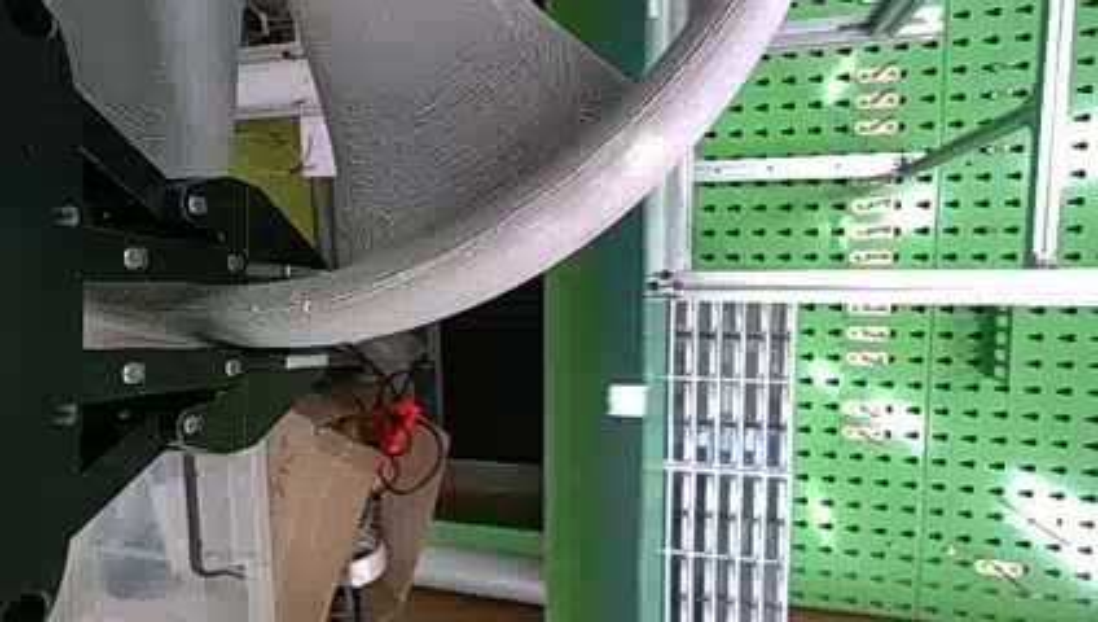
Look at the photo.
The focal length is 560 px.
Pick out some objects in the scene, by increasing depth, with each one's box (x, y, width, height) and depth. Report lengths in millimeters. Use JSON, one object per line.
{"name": "cardboard box", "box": [269, 386, 176, 236], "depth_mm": 749}
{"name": "clear plastic bin", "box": [49, 443, 225, 179], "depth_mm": 768}
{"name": "red clamp", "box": [370, 399, 52, 60], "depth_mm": 829}
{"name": "metal grate", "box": [666, 301, 129, 321], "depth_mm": 1018}
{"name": "green metal pegboard", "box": [694, 0, 404, 270], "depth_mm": 1032}
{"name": "green metal pegboard", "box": [919, 308, 179, 314], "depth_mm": 1073}
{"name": "green metal pegboard", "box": [790, 306, 140, 311], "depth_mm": 1134}

